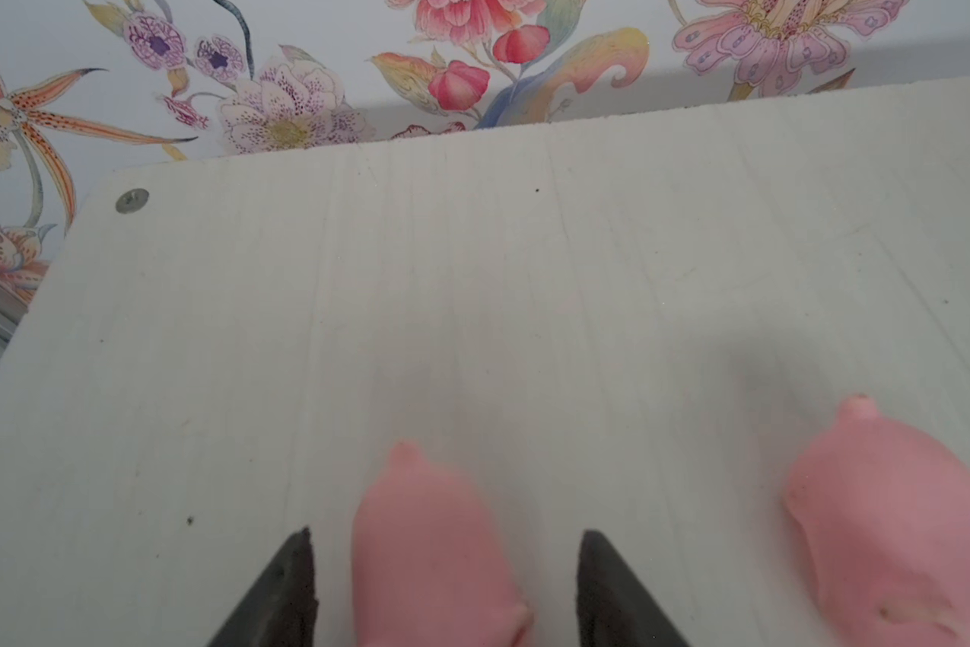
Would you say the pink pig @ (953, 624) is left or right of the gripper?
right
